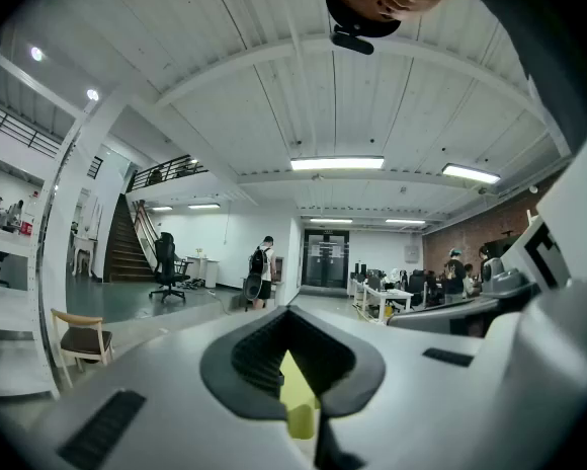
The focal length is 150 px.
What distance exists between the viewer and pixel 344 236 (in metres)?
5.202

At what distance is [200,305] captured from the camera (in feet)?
6.920

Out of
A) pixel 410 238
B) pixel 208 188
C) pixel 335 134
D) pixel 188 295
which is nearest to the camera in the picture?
pixel 335 134

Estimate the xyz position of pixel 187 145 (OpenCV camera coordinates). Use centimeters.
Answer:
(-140.9, -121.2, 159.8)

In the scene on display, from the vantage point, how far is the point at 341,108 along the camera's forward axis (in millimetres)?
1335

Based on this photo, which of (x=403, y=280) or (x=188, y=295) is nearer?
(x=188, y=295)

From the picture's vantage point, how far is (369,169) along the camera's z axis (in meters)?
2.381

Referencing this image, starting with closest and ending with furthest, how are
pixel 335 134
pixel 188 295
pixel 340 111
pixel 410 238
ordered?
pixel 340 111
pixel 335 134
pixel 188 295
pixel 410 238

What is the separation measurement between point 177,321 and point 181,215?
381.2 centimetres

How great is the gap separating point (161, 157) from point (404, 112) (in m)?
5.587

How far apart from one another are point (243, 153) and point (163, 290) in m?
2.669

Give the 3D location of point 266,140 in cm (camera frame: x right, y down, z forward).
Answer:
(-36.7, -134.3, 192.4)

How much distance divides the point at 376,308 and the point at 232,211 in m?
4.469

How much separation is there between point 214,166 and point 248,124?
0.969 metres

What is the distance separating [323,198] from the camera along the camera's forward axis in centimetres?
372.0

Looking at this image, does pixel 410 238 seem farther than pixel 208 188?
Yes

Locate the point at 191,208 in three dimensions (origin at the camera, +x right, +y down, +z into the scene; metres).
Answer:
(-3.112, -0.824, 4.072)

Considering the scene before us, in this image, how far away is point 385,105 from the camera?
1180mm

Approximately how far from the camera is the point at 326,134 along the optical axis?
1738mm

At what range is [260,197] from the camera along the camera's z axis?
393.1 centimetres

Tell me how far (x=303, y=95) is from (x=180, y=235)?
4.846m

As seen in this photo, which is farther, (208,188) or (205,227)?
(205,227)

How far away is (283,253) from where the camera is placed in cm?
365.0
